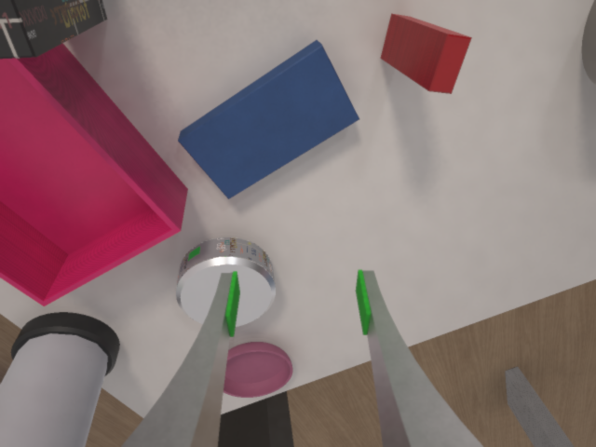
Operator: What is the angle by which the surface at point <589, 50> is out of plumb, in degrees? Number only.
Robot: 9
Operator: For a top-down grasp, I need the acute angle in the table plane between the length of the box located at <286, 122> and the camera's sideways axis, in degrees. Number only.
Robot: 30
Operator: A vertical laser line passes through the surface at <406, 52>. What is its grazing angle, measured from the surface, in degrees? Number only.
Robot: 0
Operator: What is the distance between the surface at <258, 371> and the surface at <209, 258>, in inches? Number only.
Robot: 7.9
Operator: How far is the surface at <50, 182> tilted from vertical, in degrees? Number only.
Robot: 90
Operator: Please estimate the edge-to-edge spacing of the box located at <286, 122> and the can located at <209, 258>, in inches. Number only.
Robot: 1.8
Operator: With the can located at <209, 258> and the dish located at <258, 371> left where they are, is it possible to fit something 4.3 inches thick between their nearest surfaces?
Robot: Nope.
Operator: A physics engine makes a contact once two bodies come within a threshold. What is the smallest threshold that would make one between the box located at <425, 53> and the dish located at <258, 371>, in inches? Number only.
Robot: 11.7
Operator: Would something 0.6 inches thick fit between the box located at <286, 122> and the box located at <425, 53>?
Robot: Yep.
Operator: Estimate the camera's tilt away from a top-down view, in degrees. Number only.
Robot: 36
